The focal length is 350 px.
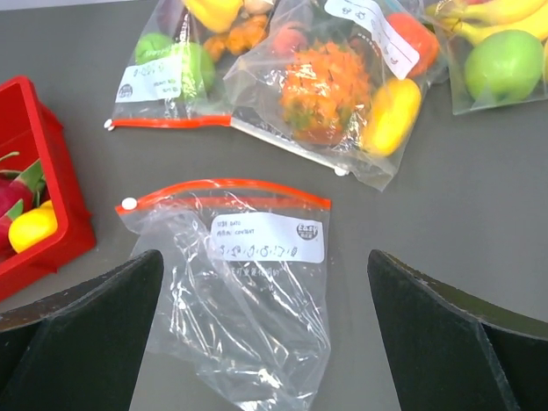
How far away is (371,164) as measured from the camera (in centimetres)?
38.5

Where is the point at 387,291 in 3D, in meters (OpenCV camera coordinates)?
(0.042, 0.032, 0.127)

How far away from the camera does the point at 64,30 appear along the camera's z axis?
0.65 meters

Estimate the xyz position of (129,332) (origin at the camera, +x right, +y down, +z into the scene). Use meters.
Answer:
(-0.048, 0.042, 0.113)

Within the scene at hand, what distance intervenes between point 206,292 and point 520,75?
0.42m

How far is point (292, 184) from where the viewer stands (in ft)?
1.45

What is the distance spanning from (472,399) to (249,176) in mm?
401

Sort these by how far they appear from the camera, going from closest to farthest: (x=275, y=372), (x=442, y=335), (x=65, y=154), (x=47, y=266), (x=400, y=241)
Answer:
(x=442, y=335) < (x=275, y=372) < (x=400, y=241) < (x=47, y=266) < (x=65, y=154)

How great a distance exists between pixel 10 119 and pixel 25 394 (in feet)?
2.01

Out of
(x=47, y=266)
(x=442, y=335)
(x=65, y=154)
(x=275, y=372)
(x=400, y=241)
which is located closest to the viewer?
(x=442, y=335)

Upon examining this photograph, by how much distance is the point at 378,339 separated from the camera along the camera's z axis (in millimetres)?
359

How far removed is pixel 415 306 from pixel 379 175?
0.30 meters

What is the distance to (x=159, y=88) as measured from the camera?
0.48 m

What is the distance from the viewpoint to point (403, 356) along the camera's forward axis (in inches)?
4.32

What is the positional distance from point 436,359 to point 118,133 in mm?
541

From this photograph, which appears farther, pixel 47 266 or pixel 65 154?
pixel 65 154

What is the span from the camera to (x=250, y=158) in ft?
1.53

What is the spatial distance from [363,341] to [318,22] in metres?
0.34

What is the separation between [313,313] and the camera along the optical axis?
1.244 feet

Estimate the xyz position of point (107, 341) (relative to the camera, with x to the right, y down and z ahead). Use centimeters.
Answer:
(-4.8, 3.9, 9.8)

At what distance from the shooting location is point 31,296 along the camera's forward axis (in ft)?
1.47

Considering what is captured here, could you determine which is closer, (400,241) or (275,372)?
(275,372)
